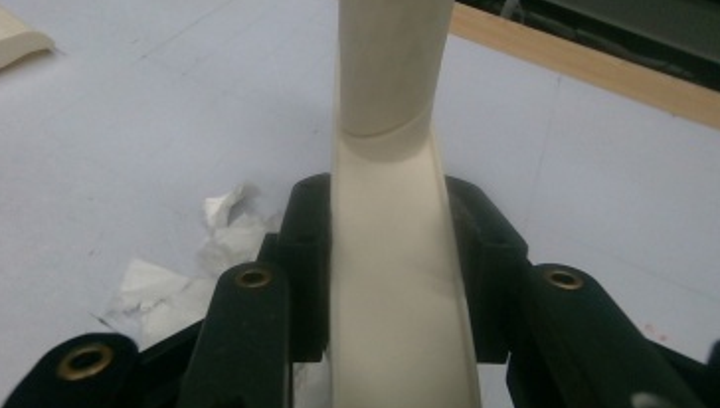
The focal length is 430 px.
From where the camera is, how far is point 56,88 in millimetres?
228

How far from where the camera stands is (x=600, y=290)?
7.0 centimetres

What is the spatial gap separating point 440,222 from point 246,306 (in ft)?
0.150

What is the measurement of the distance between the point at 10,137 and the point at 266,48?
151 mm

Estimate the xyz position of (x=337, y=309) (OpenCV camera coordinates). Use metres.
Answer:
(-0.004, 0.020, 0.081)

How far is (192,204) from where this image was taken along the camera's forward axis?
0.640 ft

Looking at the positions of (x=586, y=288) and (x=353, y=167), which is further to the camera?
(x=353, y=167)

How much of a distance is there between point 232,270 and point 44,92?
0.733 ft

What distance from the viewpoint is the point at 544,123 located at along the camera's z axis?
273 millimetres

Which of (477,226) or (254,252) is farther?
(254,252)

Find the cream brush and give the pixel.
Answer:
(394, 70)

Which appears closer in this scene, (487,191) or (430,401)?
(430,401)

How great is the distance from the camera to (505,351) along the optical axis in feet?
0.269

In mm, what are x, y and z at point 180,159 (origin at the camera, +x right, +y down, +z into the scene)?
(-89, -22, 210)

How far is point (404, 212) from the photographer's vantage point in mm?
95

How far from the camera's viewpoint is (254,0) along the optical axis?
1.037ft

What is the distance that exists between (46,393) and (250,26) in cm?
28.4

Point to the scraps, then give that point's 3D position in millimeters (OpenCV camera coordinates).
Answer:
[180,282], at (-72, 31, 171)

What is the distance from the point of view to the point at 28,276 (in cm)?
16.2
